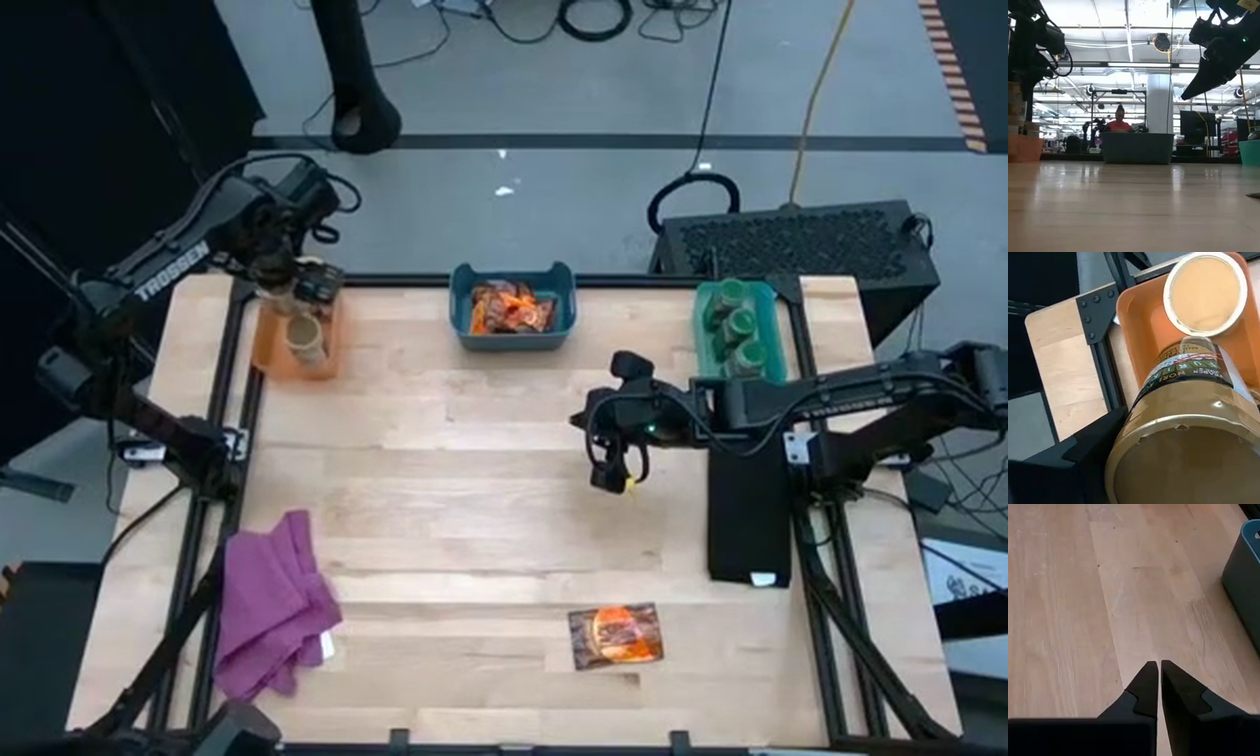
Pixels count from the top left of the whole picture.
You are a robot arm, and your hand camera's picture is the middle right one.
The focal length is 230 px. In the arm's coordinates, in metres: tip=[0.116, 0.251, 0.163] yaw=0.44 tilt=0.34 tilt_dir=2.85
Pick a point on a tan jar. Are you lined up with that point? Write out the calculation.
Tan jar: pixel (1198, 426)
Where the gripper would land: (1188, 419)
Offset right in the image ~ 0.009 m
Offset up in the image ~ 0.010 m (measured in the arm's xy plane; from this camera angle, the point appears below the landing spot)
Image right, in the arm's axes = (cos(yaw), sin(yaw)) = (cos(0.44), sin(0.44)) = (0.905, 0.426)
Image up, in the arm's axes = (-sin(yaw), cos(yaw)) = (-0.426, 0.905)
Move = offset right * image right + offset up * image up = 0.009 * (0.905, 0.426) + 0.010 * (-0.426, 0.905) = (0.004, 0.013) m
Target = tip + move = (0.116, 0.251) + (0.004, 0.013) = (0.120, 0.264) m
Length of the move = sqrt(0.004**2 + 0.013**2) = 0.014 m
Lined up (within 0.02 m)? 0.014 < 0.02, so yes
